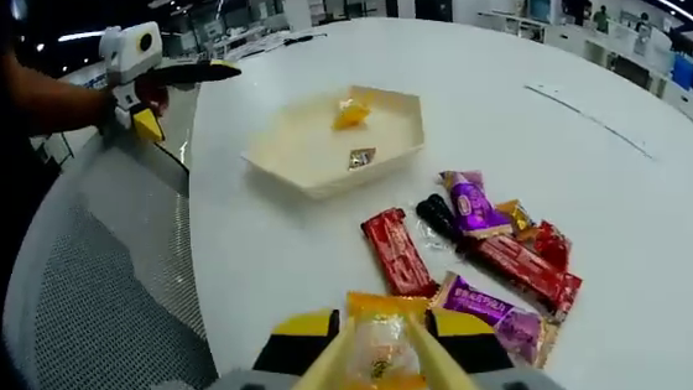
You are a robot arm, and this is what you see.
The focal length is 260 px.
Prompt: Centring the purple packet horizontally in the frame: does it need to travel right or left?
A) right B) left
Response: B) left

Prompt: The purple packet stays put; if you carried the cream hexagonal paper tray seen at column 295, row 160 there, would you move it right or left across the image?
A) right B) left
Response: A) right

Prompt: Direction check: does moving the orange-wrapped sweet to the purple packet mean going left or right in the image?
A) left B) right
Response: B) right

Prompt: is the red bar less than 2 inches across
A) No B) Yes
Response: B) Yes

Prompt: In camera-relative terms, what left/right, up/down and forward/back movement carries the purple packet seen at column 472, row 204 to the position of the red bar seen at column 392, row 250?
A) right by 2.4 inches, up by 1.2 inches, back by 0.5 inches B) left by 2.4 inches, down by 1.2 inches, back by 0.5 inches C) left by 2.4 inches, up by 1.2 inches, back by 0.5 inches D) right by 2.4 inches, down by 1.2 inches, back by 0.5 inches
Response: B) left by 2.4 inches, down by 1.2 inches, back by 0.5 inches

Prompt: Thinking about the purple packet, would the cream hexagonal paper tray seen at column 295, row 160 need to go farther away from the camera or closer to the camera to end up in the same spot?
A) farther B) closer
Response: B) closer

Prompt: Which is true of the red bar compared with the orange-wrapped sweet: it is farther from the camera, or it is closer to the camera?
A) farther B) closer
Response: B) closer

